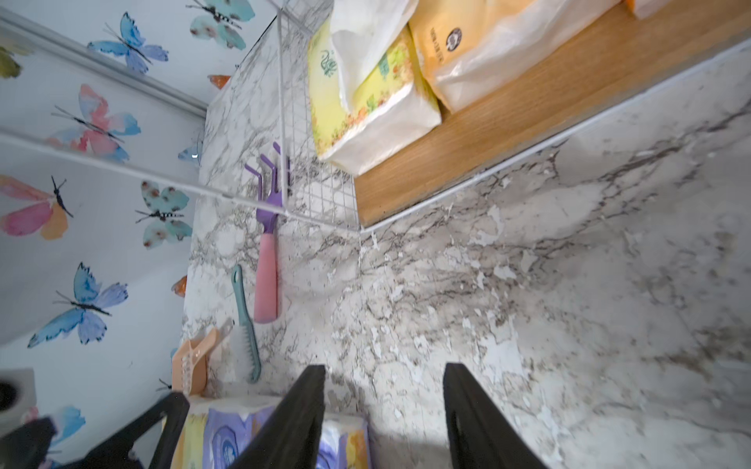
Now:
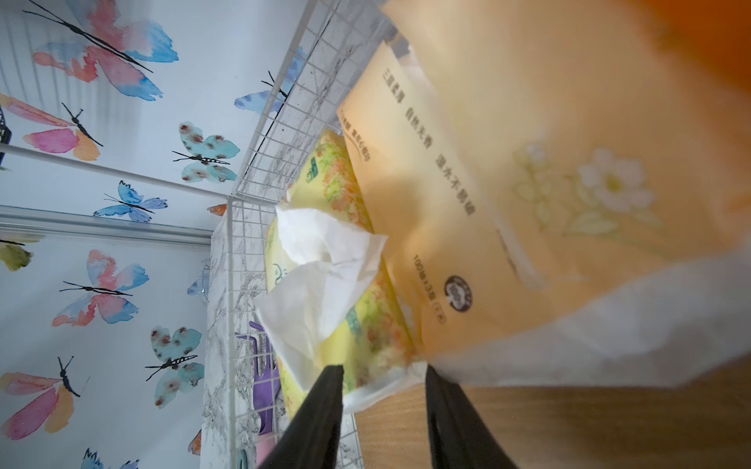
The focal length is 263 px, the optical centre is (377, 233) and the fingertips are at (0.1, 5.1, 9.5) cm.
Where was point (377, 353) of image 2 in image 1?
[396, 79]
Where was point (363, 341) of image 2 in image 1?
[389, 75]
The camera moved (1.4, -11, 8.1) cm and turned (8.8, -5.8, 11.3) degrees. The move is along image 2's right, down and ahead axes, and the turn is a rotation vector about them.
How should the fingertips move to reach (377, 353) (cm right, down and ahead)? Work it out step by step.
Match in image 1: (396, 79)
Lens distortion: small, but non-square pixels can throw off triangulation
Depth ≈ 9.6 cm
Right of the camera ≈ 0.0 cm
Down from the camera ≈ 4.1 cm
Offset = (right, down, depth) − fingertips = (0.0, 4.1, 9.6) − (0.1, 5.1, 9.5) = (-0.1, -1.0, 0.1) cm
Between the fingers? maybe
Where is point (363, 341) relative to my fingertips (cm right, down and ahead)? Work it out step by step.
Match in image 1: (389, 75)
Lens distortion: small, but non-square pixels can throw off triangulation
Depth ≈ 10.1 cm
Right of the camera ≈ -0.5 cm
Down from the camera ≈ 3.9 cm
Offset = (right, down, depth) − fingertips = (-0.5, 3.9, 10.1) − (0.1, 5.1, 9.5) = (-0.6, -1.2, 0.6) cm
Between the fingers? maybe
